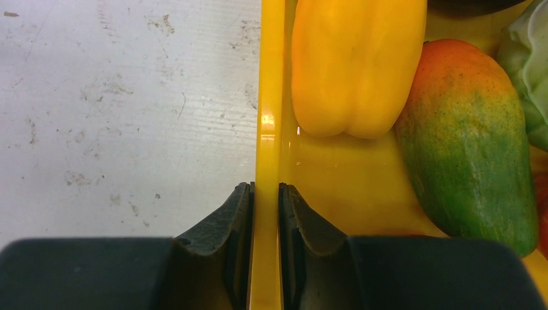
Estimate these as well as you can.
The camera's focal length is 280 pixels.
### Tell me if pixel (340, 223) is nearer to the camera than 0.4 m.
Yep.

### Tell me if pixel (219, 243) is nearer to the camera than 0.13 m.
Yep.

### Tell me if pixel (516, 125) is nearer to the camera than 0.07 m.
Nope.

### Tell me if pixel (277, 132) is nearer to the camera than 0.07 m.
Nope.

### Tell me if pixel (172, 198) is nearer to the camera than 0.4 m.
Yep.

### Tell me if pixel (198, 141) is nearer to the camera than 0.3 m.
Yep.

